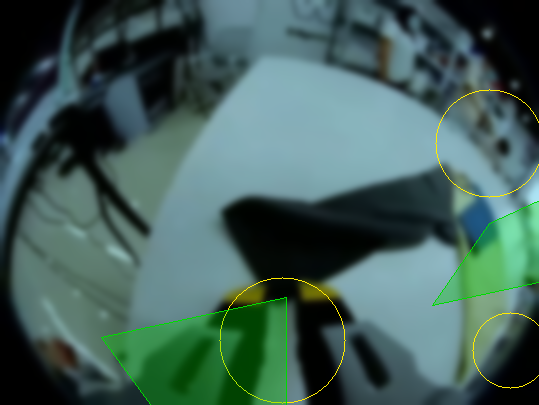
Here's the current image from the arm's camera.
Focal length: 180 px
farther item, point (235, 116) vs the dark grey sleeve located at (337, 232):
Point (235, 116).
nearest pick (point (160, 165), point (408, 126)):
Point (408, 126).
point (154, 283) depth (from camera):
11.4 centimeters.
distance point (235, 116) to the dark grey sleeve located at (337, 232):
23.2 centimeters.
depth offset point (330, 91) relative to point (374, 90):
-11.9 centimeters.
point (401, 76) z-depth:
90.9 centimeters.
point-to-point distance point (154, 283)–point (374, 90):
79.3 centimeters.
